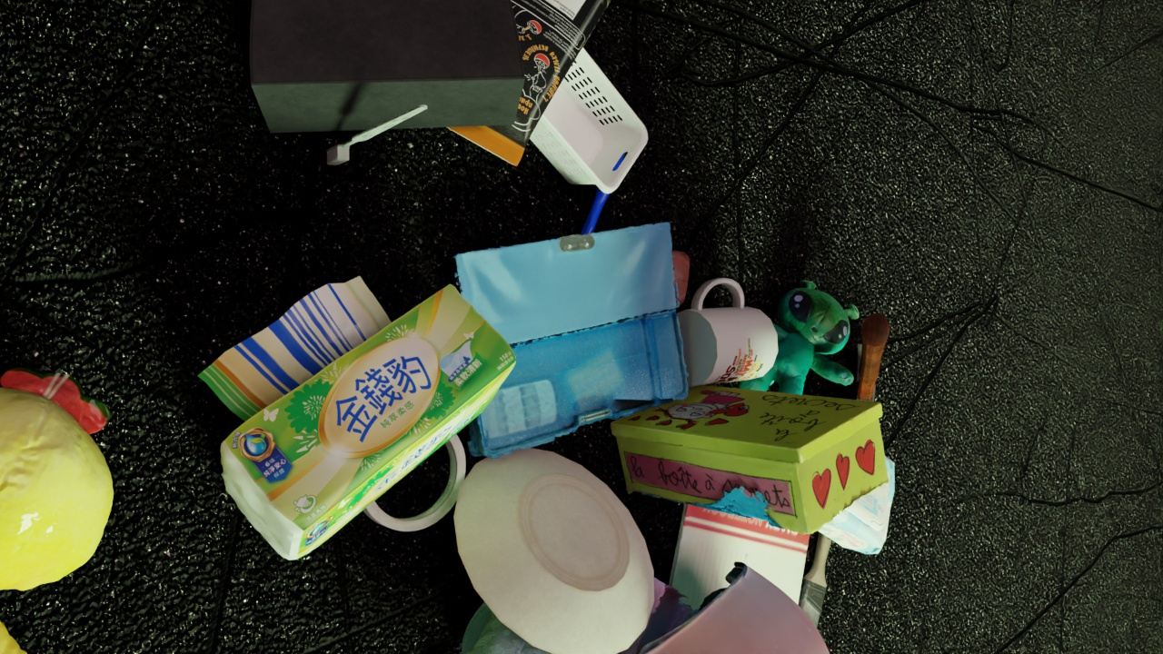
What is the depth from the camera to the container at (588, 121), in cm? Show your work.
Edge pixels: (583, 49), (610, 193)
Actual span across the view ≈ 13.0 cm
Apparent span = sqrt((610 - 583)^2 + (193 - 49)^2) = 147 px
Focal length ≈ 830 px
Depth = focal length * actual span / apparent span = 830 * 13.0 / 147 = 73.4 cm
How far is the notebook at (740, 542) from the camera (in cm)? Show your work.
Edge pixels: (673, 556), (806, 556)
Actual span across the view ≈ 14.3 cm
Apparent span = 806 - 673 = 133 px
Depth = focal length * actual span / apparent span = 830 * 14.3 / 133 = 89.2 cm
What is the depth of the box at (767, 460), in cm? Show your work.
Edge pixels: (616, 443), (886, 469)
Actual span across the view ≈ 24.2 cm
Apparent span = sqrt((886 - 616)^2 + (469 - 443)^2) = 271 px
Depth = focal length * actual span / apparent span = 830 * 24.2 / 271 = 74.1 cm
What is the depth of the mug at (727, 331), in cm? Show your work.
Edge pixels: (726, 277), (726, 383)
Actual span across the view ≈ 10.6 cm
Apparent span = 383 - 277 = 106 px
Depth = focal length * actual span / apparent span = 830 * 10.6 / 106 = 83.0 cm
